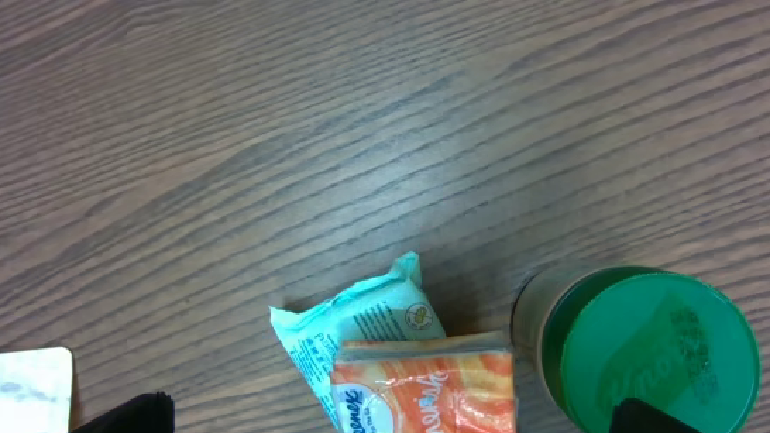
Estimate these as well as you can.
Suppose each object is pasted where the other one was. Is the orange packet at x=420, y=392 now to the right or left of the green cap at x=659, y=344?
right
A pointer held at the green cap at x=659, y=344 should indicate the pale teal packet at x=380, y=310. Which way in the image does it aim horizontally, left or right?
left
